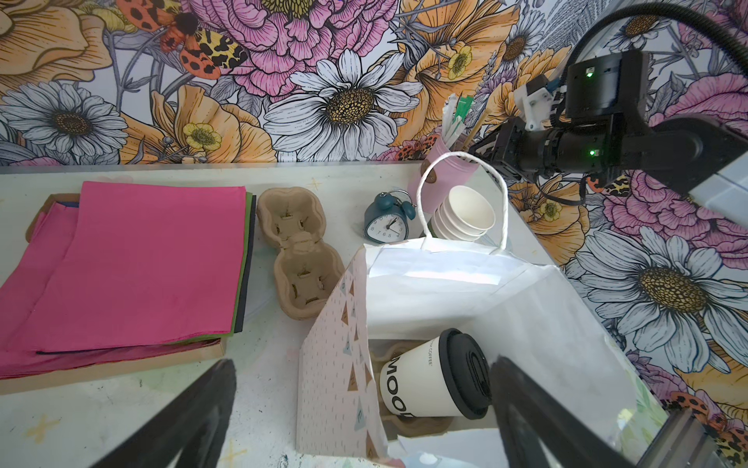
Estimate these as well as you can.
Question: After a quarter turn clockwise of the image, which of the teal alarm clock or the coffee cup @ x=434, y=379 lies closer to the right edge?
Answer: the teal alarm clock

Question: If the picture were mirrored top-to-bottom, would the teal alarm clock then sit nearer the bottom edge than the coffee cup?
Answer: yes

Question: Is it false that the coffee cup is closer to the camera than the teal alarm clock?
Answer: no

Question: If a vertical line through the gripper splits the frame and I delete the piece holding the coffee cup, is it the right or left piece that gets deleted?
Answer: right

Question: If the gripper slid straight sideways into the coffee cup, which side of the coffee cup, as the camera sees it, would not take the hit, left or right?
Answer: right

